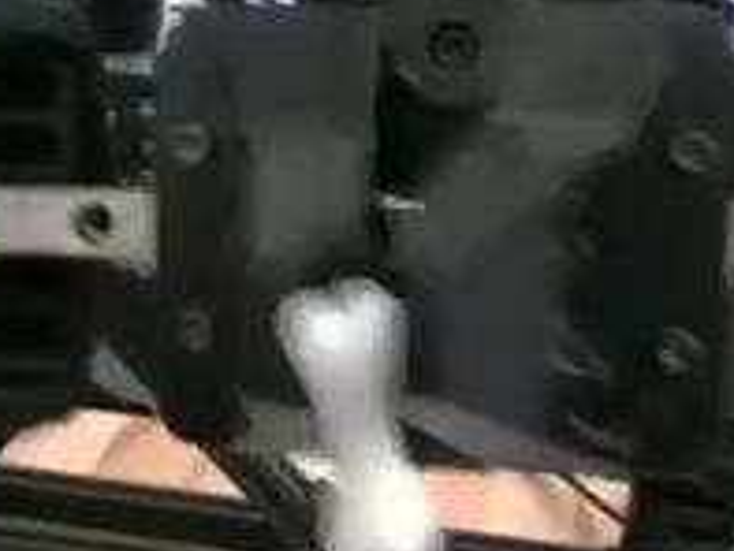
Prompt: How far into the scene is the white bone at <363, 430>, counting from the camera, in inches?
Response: ~5.7 in

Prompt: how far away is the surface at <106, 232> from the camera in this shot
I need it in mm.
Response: ~174 mm

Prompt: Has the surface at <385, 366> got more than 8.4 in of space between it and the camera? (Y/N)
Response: N

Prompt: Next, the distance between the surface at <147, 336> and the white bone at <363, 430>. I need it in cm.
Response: ~4.0 cm

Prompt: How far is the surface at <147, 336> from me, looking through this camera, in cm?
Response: ~16.9 cm

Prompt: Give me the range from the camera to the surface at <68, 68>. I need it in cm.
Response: ~17.6 cm

